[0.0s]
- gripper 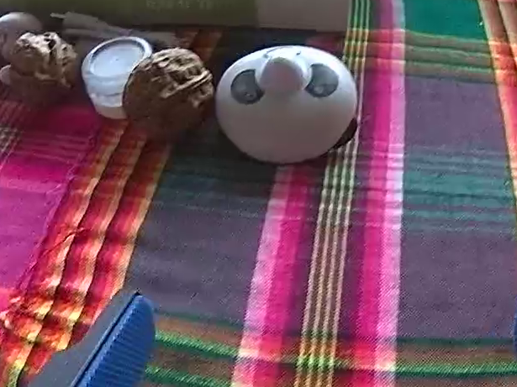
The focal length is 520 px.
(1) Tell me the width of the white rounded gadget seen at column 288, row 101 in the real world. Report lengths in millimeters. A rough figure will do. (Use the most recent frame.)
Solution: 45
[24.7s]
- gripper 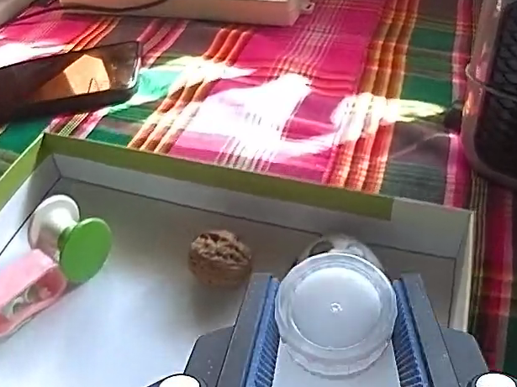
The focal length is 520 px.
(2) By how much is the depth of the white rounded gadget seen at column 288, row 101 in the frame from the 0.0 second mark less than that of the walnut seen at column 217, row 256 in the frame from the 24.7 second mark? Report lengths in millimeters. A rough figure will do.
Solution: 64
